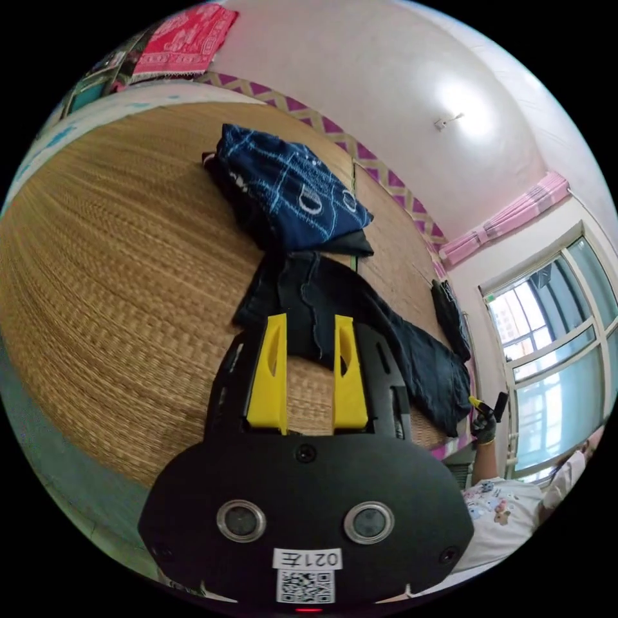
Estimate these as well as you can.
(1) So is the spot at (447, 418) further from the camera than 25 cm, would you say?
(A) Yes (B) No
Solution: A
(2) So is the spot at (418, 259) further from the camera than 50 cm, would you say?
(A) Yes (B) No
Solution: A
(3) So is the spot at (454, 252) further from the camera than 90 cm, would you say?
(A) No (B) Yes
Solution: B
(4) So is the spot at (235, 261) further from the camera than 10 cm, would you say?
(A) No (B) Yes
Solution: B
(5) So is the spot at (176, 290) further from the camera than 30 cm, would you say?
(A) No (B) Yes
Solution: A
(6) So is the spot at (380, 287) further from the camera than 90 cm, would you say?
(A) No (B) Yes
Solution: A
